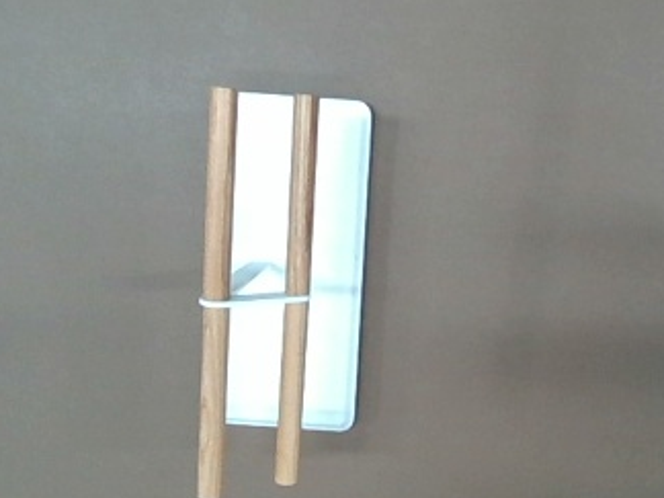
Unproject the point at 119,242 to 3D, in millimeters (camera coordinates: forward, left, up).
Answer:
(606, 151, 4)

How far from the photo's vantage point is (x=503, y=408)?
0.582 m

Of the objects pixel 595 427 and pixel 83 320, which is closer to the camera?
pixel 595 427

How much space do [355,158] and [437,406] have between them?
0.634 ft

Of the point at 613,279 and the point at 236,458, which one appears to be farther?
the point at 236,458

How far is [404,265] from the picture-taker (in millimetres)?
579

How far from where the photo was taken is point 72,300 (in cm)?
61.6

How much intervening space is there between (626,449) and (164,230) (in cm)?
37.9

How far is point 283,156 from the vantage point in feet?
1.872

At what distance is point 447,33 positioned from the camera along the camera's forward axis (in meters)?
0.555

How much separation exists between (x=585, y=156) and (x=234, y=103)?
25.6 centimetres

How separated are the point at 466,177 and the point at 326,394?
0.188m

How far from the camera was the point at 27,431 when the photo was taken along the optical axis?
63.3 centimetres

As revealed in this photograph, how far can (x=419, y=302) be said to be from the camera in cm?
58.1

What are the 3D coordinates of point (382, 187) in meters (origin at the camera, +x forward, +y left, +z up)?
(0.574, -0.037, 0.044)

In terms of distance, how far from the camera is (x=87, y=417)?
0.625m

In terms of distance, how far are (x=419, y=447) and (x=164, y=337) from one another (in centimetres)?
20.6

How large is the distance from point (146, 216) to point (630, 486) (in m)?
0.413

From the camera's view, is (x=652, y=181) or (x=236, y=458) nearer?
(x=652, y=181)

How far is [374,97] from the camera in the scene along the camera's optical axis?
56.7cm

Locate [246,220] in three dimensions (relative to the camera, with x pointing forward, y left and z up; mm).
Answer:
(580, 58, 20)
